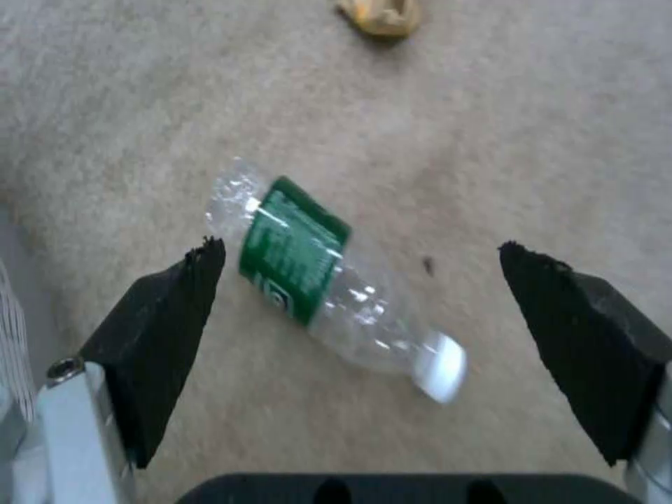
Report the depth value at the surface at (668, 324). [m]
Its depth is about 0.275 m.
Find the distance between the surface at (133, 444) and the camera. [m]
That's 0.074 m.
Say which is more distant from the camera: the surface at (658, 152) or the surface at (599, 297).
The surface at (658, 152) is farther.
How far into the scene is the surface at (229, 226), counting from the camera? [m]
I'd estimate 0.213 m.
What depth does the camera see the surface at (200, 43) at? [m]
I'd estimate 0.326 m.
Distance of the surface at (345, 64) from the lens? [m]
0.329 m, roughly.
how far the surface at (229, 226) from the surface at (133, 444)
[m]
About 0.148 m.
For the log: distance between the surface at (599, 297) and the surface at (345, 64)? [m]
Roughly 0.289 m.
